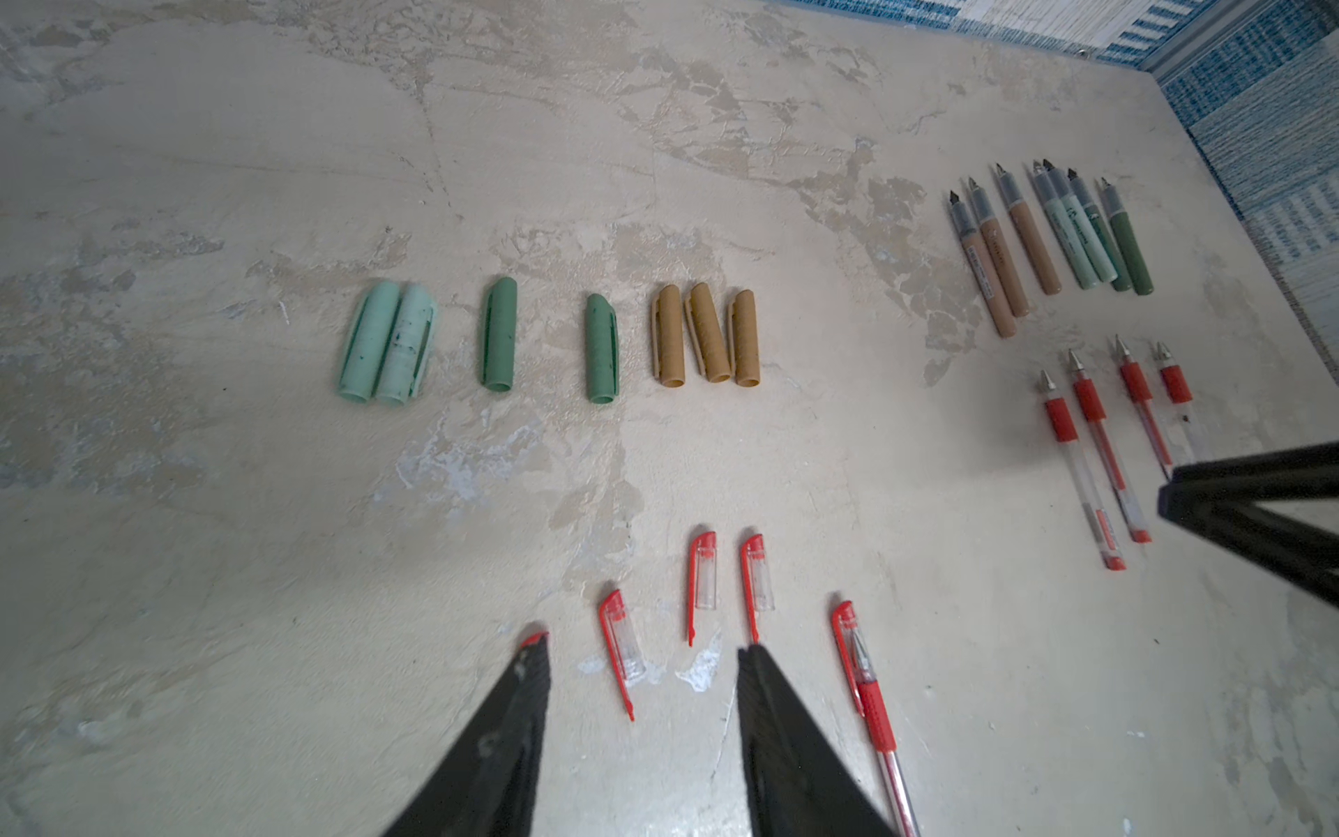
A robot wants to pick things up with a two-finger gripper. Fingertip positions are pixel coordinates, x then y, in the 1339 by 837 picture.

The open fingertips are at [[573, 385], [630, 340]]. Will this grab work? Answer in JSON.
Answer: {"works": false, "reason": "slips"}

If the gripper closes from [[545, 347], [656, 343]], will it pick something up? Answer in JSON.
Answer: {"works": false, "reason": "blocked"}

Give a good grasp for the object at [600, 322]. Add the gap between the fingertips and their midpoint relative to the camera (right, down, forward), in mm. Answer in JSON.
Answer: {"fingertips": [[566, 351], [637, 354]], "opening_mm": 41, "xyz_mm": [-23, -27, 264]}

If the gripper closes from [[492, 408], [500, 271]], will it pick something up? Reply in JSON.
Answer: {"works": true}

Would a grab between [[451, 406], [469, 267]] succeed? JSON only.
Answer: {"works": false, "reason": "misses"}

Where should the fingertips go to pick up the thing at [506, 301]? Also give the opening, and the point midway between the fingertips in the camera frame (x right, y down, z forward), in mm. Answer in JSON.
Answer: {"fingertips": [[461, 334], [538, 339]], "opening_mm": 39, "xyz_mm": [-76, -34, 251]}

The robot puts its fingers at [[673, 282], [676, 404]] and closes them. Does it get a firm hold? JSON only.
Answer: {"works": true}

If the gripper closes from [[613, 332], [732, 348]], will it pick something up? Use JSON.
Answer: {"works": false, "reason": "slips"}

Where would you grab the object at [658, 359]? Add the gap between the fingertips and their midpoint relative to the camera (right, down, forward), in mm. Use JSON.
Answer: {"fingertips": [[665, 404], [672, 281]], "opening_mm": 76, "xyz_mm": [15, -36, 279]}

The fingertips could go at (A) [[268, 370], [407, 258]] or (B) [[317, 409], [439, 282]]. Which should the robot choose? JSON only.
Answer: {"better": "B", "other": "slips"}

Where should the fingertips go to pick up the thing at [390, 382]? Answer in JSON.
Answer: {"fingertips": [[361, 433], [416, 269]]}

